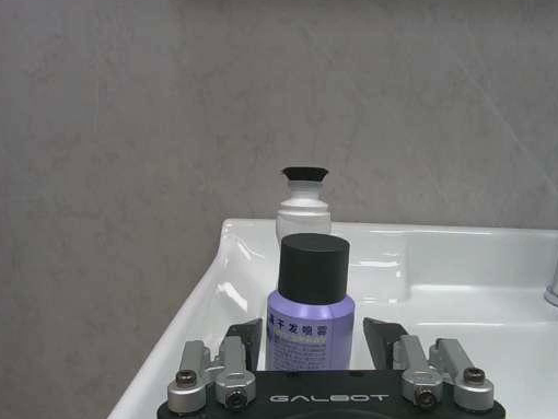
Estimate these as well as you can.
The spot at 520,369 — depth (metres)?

0.403m.

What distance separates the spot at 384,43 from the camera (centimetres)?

47.8cm.

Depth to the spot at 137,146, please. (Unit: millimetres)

513mm.

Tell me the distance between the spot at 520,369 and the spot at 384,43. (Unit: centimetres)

36.7cm.

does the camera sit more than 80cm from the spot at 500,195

No.

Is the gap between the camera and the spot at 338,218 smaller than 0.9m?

Yes.

